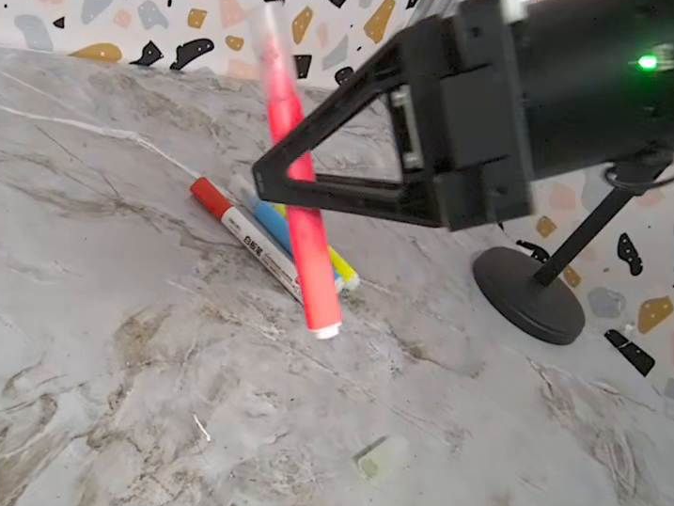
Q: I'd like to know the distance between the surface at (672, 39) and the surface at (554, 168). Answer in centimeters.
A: Close to 4.6cm.
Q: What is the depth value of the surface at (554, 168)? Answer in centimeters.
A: It's roughly 24.7cm from the lens.
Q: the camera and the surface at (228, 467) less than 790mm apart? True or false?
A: True.
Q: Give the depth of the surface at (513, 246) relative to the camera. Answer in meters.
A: I'd say 0.755m.
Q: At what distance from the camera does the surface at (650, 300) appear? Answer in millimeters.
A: Roughly 750mm.
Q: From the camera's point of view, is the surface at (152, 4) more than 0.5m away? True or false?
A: True.
